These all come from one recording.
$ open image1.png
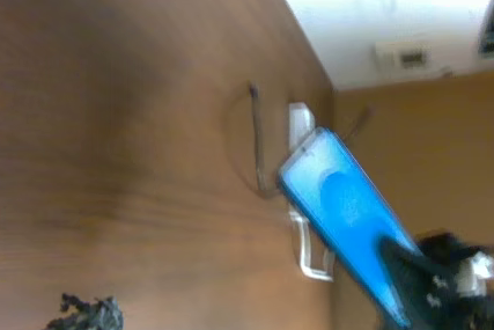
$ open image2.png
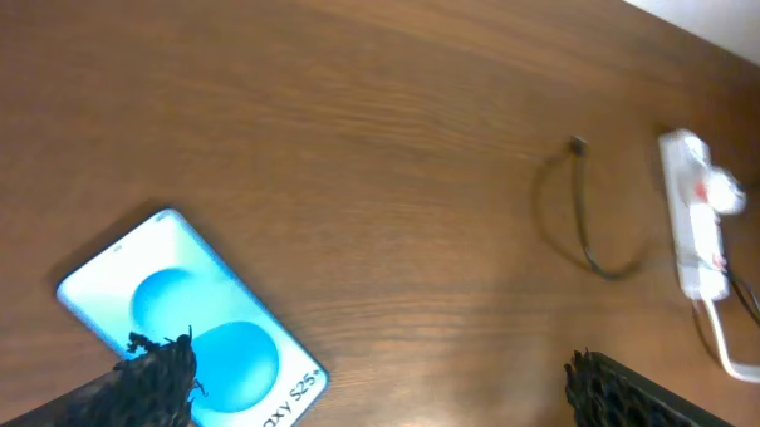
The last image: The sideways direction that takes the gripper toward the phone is left.
